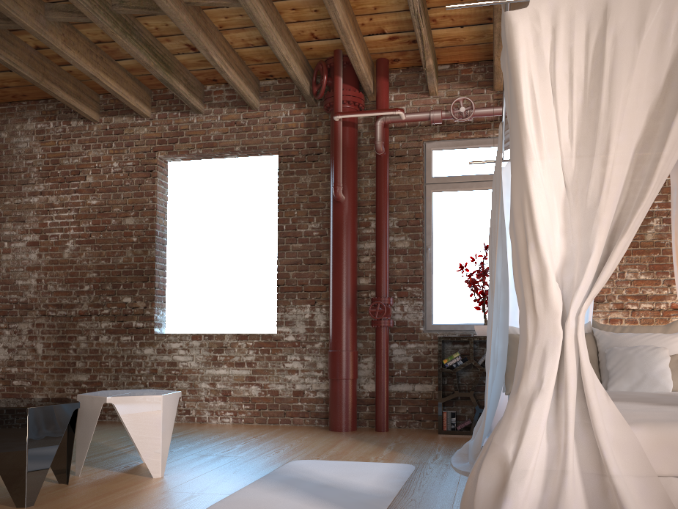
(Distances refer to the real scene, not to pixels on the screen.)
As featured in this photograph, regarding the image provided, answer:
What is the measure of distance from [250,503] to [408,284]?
3.22 meters

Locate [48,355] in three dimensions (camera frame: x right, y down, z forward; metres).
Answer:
(-3.01, 1.05, 6.78)

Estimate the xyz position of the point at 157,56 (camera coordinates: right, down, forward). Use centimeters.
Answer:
(-157, -170, 583)

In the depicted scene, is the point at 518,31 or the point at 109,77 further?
the point at 109,77

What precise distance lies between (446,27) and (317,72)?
1400 mm

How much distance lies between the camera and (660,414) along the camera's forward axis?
8.51 ft

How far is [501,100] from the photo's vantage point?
600 cm

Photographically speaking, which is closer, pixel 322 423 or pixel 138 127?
pixel 322 423

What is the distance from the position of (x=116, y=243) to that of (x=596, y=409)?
5.59 m

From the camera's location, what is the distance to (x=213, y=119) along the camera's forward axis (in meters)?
6.67

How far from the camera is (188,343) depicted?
6.42m

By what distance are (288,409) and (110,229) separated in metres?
2.64

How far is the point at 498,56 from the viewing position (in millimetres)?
5395

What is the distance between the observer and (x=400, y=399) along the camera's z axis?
5.86 metres

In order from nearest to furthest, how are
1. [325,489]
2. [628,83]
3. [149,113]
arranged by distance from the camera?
[628,83] → [325,489] → [149,113]

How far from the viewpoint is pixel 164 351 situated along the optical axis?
647 cm

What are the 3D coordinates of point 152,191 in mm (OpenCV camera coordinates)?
(-1892, -635, 6733)

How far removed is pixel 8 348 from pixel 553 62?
21.0 ft

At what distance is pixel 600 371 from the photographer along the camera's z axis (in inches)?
159

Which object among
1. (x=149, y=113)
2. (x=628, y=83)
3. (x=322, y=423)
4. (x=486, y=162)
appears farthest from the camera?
(x=149, y=113)

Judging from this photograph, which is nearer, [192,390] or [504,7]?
[504,7]

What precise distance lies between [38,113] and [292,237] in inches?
125

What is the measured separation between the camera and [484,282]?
18.2 feet
